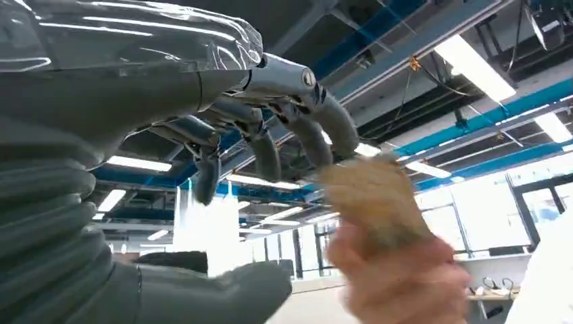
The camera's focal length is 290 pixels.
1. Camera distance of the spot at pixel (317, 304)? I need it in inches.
Depth: 16.1 in.
